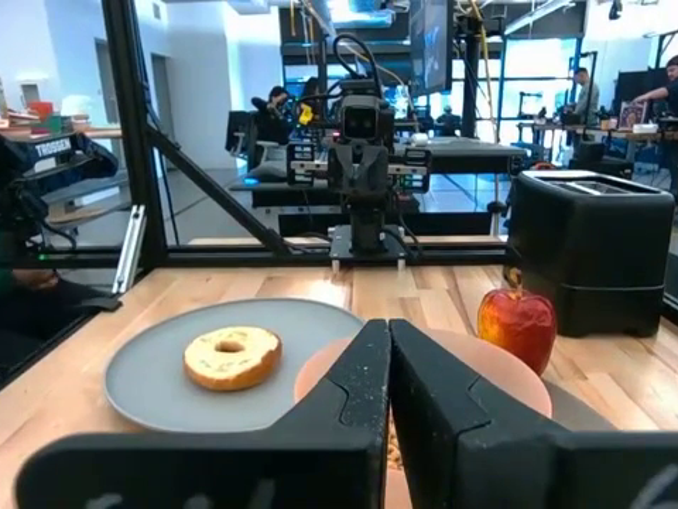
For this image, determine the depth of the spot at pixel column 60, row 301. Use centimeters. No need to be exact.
That's 64 cm.
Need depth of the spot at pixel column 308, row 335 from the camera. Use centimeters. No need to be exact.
The camera is 52 cm from the spot at pixel column 308, row 335.
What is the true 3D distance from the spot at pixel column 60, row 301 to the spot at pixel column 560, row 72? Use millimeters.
It comes to 5277 mm.
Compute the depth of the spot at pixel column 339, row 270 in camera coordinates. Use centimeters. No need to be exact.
Looks like 74 cm.
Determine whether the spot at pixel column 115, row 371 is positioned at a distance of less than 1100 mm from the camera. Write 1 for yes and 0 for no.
1
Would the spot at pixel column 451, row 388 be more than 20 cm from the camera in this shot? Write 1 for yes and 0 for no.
0
